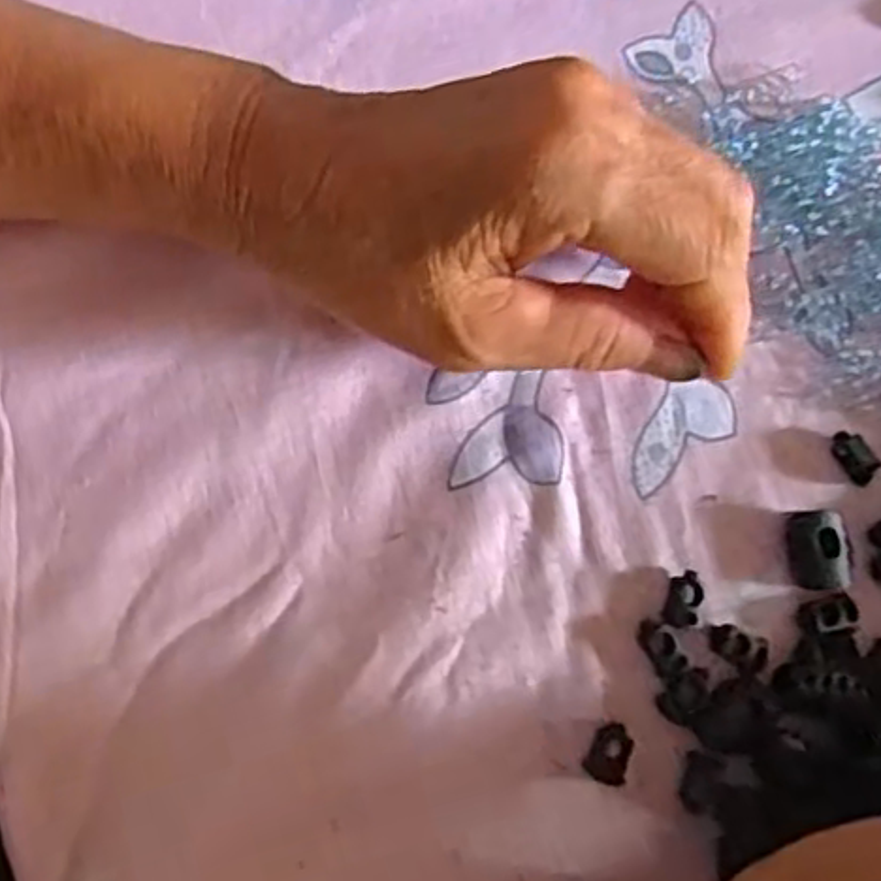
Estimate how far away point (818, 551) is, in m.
0.29
